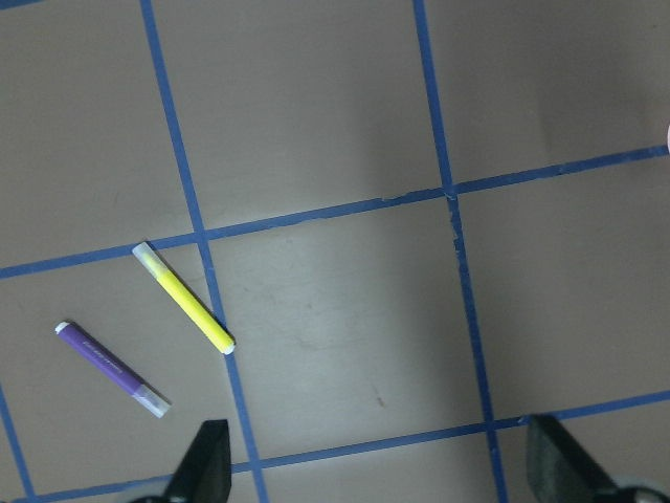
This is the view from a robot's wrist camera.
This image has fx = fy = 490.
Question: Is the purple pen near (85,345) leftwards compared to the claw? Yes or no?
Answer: Yes.

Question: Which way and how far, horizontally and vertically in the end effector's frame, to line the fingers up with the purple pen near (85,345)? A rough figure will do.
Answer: You'd move 26 centimeters left and 7 centimeters down.

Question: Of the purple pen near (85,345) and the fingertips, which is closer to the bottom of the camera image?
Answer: The fingertips are nearer the bottom of the camera image than the purple pen near (85,345).

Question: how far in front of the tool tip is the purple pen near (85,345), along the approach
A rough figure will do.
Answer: 30 centimeters in the pointing direction.

